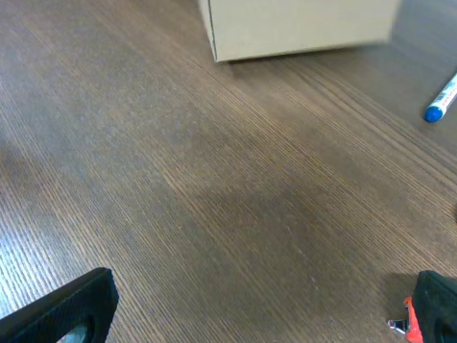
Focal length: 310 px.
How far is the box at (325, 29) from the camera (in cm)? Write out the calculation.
Actual size: about 18.8 cm
Edges: (207, 29), (391, 29)
Apparent size = 391 - 207 = 184 px
Distance = focal length * actual size / apparent size = 310 * 18.8 / 184 = 31.7 cm
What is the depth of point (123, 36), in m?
0.362
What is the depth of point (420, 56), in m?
0.369
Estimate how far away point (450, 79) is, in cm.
34.4
